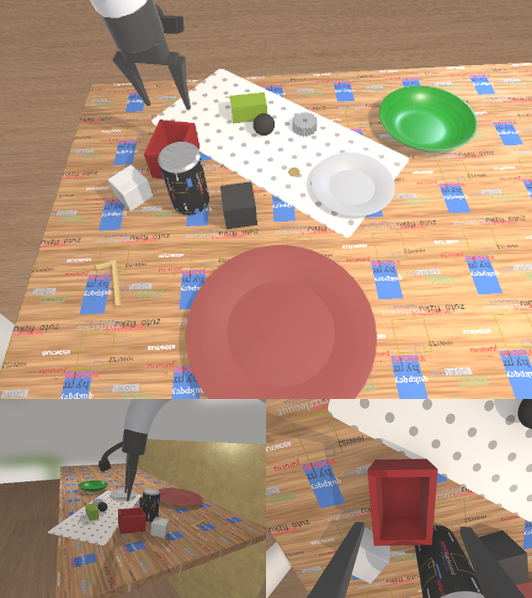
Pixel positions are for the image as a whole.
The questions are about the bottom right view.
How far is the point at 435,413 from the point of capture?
198 millimetres

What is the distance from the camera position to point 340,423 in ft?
0.66

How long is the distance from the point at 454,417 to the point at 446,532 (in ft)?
0.50

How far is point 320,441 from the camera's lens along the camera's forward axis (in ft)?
0.69

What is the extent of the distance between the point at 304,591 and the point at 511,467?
2.03 m

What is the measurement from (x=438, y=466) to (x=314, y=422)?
0.17 meters

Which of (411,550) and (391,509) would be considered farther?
(411,550)

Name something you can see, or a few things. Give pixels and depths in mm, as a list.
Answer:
- block (370, 558): 221 mm
- can (446, 568): 176 mm
- bin (402, 501): 239 mm

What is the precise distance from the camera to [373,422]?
20.1cm

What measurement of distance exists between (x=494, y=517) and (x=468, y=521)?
4.1 cm

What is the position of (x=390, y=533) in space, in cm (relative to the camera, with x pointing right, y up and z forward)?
(-1.0, -4.4, 20.4)

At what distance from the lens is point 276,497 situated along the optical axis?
0.779 ft

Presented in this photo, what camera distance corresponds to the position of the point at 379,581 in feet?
1.00

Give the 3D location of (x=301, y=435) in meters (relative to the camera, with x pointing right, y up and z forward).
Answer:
(-0.123, 0.079, 0.206)

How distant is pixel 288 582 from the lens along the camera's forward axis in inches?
62.34

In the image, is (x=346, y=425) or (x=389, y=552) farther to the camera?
(x=389, y=552)

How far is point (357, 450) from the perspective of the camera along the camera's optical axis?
0.21m

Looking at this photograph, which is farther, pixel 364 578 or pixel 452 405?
pixel 364 578
